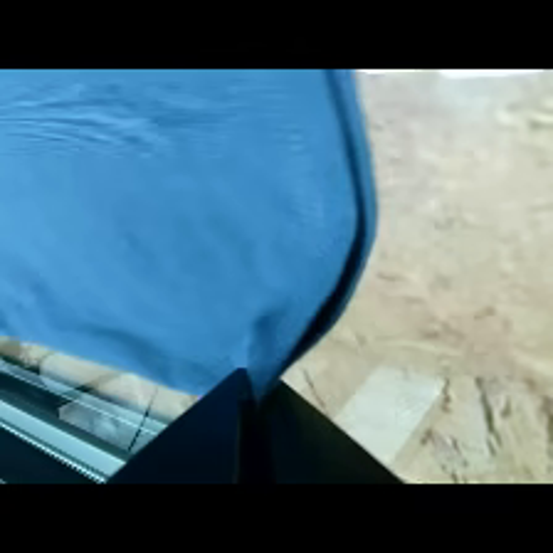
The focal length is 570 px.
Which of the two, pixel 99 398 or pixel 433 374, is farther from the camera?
pixel 99 398

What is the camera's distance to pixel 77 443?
401 millimetres

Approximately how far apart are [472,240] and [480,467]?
3.24 inches

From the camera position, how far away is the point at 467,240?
142mm

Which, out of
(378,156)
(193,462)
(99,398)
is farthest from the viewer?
(99,398)

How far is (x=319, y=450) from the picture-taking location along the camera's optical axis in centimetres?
11.2

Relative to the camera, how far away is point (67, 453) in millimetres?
426

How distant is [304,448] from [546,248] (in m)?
0.07

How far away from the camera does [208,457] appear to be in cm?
10.8

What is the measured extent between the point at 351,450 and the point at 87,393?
27.2 cm

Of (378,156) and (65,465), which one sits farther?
(65,465)

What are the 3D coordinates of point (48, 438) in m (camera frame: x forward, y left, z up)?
(0.433, 0.147, -0.100)

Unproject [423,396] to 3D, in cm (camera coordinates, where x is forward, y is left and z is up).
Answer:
(18.1, -5.9, -2.9)

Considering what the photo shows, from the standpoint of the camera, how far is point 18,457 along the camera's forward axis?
46.1 centimetres

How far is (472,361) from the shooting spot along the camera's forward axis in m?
0.16

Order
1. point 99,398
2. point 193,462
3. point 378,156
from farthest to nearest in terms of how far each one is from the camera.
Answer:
point 99,398
point 378,156
point 193,462

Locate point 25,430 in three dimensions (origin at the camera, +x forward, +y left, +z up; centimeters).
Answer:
(45.6, 17.2, -10.0)

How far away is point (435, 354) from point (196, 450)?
89mm

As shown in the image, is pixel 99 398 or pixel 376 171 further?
pixel 99 398

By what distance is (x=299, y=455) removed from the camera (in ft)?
0.36

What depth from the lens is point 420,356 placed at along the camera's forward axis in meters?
0.17
